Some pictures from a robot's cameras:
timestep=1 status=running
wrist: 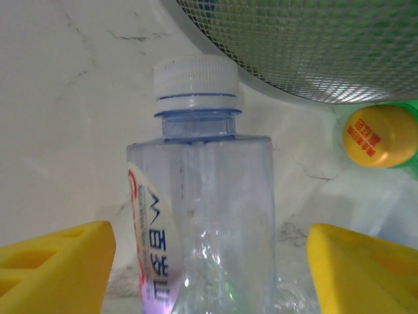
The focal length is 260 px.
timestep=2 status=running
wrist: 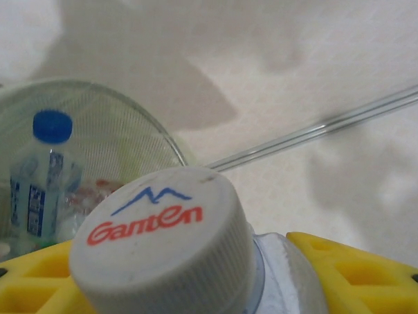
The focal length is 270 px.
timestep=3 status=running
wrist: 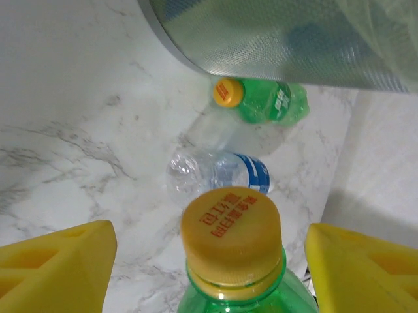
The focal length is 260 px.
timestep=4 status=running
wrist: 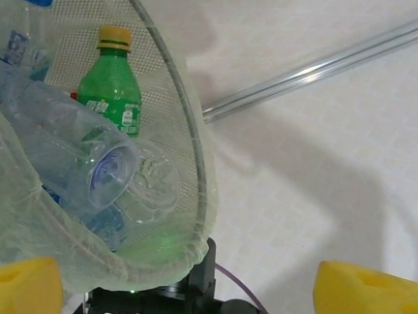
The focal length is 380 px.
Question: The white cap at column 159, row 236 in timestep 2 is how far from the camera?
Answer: Roughly 5.8 cm

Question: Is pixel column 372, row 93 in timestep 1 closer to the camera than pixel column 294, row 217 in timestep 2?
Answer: Yes

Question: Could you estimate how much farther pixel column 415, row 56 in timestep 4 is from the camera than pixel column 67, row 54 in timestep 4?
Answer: Roughly 44.1 cm

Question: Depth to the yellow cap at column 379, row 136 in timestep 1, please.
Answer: Roughly 11.4 cm

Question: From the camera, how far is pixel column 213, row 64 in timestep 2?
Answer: Roughly 49.6 cm

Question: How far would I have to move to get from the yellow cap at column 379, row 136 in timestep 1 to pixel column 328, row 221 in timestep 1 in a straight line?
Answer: Roughly 6.6 cm

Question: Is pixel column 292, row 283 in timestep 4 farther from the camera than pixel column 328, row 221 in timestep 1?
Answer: Yes

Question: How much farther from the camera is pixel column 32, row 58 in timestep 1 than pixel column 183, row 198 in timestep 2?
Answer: 3.8 cm

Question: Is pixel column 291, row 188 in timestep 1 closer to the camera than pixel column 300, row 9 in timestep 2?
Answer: Yes

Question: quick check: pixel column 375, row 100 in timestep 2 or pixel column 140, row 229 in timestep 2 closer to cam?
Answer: Pixel column 140, row 229 in timestep 2

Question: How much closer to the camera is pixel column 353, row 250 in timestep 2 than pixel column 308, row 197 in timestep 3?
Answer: 51.6 cm

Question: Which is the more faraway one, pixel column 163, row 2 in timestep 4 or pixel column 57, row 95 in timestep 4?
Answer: Pixel column 163, row 2 in timestep 4

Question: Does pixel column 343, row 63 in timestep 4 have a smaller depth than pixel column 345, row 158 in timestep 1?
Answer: No

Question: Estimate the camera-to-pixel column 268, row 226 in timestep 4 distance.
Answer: Roughly 84.8 cm

